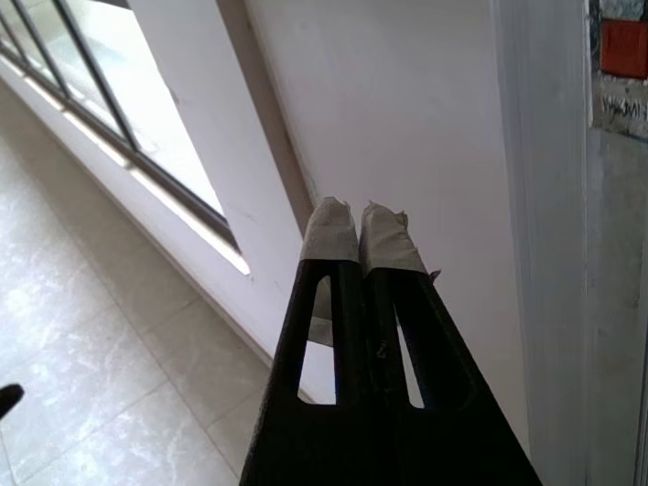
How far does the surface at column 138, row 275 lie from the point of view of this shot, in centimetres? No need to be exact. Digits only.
256

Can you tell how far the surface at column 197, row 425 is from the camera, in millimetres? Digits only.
1888

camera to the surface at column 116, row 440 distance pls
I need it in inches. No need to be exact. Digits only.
76

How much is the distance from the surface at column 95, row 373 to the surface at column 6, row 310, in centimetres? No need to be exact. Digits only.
75

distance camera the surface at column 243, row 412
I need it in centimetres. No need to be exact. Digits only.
187

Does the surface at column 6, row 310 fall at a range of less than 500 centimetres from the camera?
Yes

